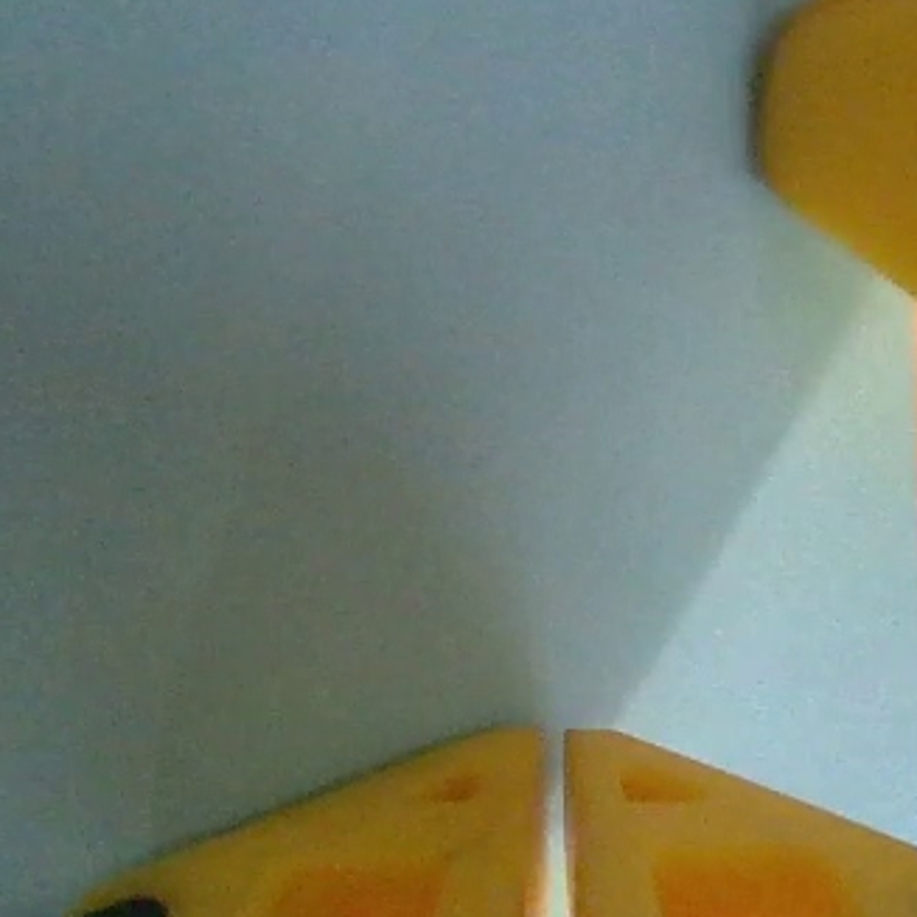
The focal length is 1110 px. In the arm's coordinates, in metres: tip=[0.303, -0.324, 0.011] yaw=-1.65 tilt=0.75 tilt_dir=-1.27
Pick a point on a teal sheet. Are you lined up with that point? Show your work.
Teal sheet: at (287, 357)
Where the gripper would land if lowered vertically: (533, 773)
Offset right in the picture ≈ -0.021 m
Offset up in the picture ≈ 0.038 m
Picture right, in the arm's axes = (cos(yaw), sin(yaw)) = (cos(-1.65), sin(-1.65)) = (-0.079, -0.997)
Picture up, in the arm's axes = (-sin(yaw), cos(yaw)) = (0.997, -0.079)
Move = offset right × picture right + offset up × picture up = -0.021 × (-0.079, -0.997) + 0.038 × (0.997, -0.079) = (0.040, 0.018) m
Goal = tip + move = (0.303, -0.324) + (0.040, 0.018) = (0.343, -0.306) m
Length of the move = √(0.040² + 0.018²) = 0.044 m
Lined up (within 0.02 m)? 0.044 ≥ 0.02, so no
